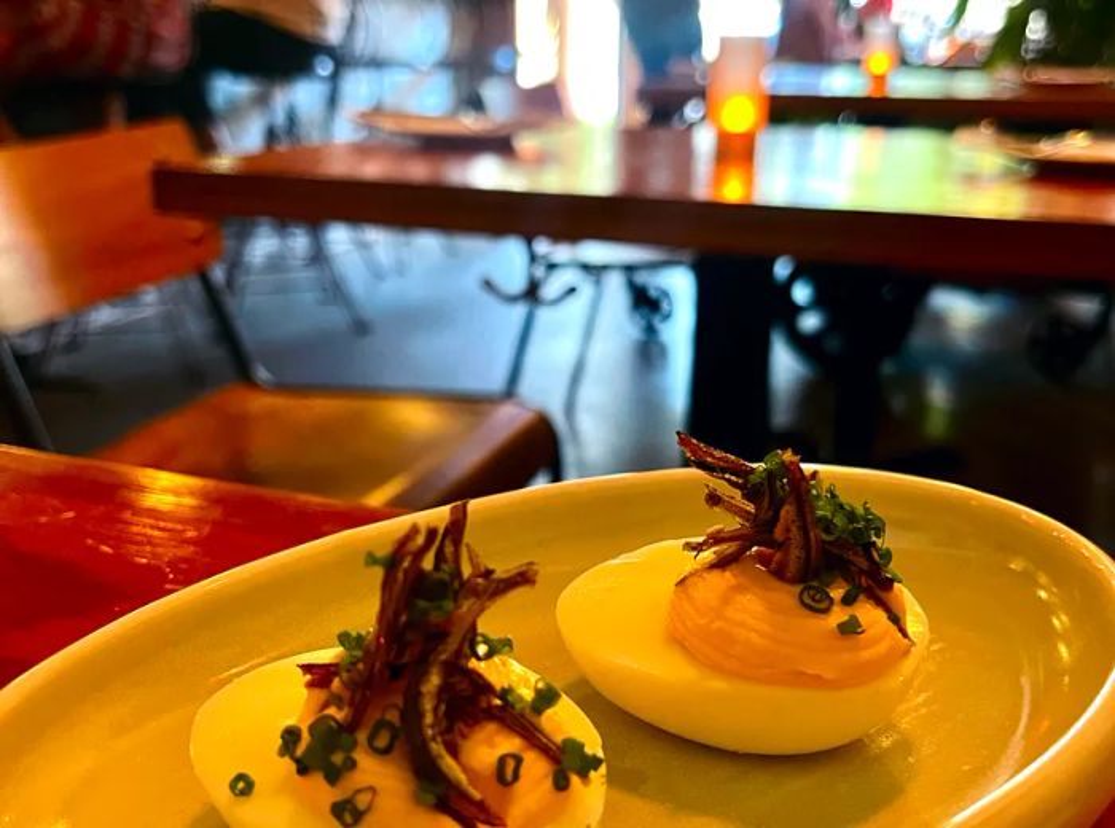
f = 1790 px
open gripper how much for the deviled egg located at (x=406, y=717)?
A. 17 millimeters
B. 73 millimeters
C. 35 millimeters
C
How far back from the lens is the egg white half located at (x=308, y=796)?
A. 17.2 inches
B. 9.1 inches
B
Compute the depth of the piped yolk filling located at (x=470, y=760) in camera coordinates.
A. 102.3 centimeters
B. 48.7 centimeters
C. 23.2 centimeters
C
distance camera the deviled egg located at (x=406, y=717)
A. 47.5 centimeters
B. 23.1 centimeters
B
